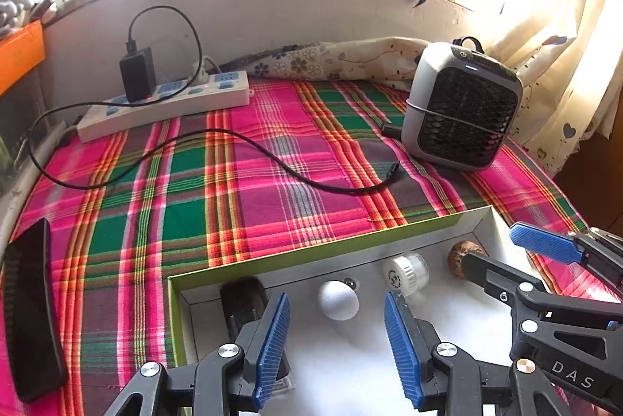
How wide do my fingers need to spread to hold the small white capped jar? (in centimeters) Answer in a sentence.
In reality, the small white capped jar is 2.9 cm wide.
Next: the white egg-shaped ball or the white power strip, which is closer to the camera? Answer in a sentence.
In the depth comparison of the white egg-shaped ball and the white power strip, the closer one is the white egg-shaped ball.
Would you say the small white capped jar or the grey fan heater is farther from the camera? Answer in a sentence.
Between the small white capped jar and the grey fan heater, the greater distance from the camera belongs to the grey fan heater.
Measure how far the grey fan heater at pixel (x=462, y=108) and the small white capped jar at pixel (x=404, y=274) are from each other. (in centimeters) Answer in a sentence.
The distance from the grey fan heater to the small white capped jar is 17.9 cm.
